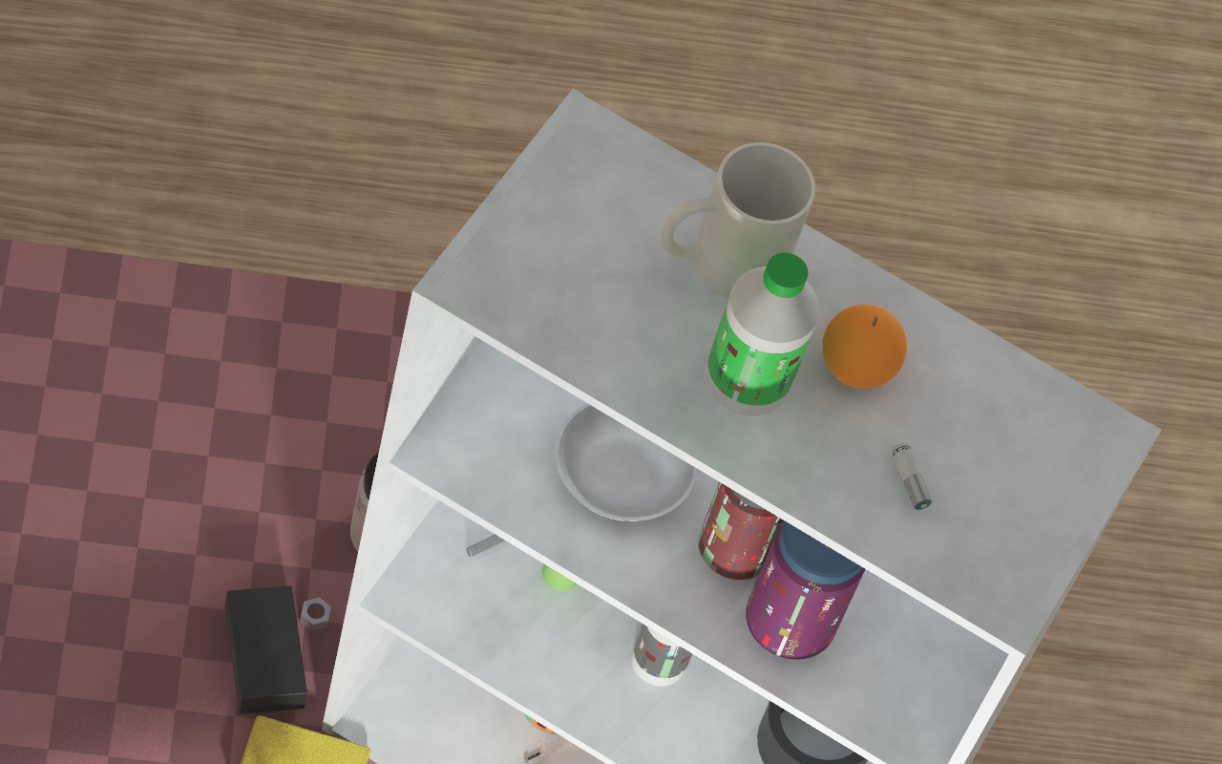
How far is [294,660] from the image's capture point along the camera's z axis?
124.87 inches

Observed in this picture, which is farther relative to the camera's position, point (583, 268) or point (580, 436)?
point (580, 436)

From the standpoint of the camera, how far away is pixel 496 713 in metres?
3.20

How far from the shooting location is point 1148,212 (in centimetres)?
463.0

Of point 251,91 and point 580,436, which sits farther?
point 251,91

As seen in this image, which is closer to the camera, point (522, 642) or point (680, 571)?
point (680, 571)

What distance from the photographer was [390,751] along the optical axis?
316.3 cm

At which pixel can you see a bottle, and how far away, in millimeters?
[763, 337], 2468 millimeters

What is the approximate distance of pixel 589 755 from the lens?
10.477 feet

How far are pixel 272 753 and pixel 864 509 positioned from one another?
81.1cm

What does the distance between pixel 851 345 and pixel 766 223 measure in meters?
0.11

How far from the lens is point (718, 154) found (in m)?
4.57

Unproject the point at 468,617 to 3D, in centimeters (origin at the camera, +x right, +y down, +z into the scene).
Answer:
(-12.3, 20.2, 297.5)

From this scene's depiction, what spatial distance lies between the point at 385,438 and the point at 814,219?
1.87m

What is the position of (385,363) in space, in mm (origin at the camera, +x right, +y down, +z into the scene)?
(-221, -18, 3396)

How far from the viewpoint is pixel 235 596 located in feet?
10.49

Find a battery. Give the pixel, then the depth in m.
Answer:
(911, 476), 2.532 m

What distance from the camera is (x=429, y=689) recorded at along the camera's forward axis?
3203 millimetres

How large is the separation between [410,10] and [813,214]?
60.3cm
